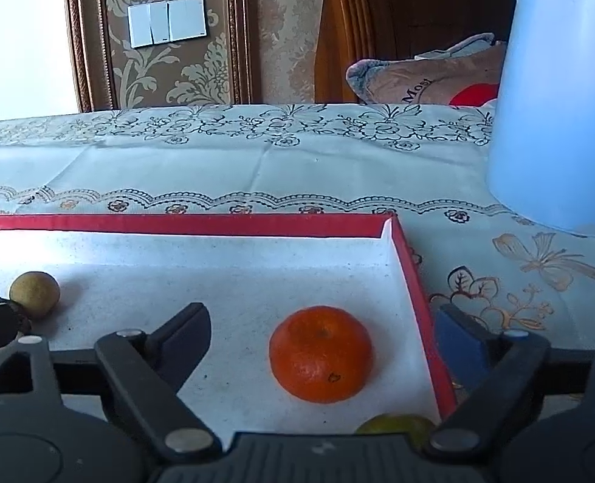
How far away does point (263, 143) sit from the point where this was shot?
45 centimetres.
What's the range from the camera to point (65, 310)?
24 centimetres.
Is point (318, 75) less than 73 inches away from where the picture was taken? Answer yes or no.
Yes.
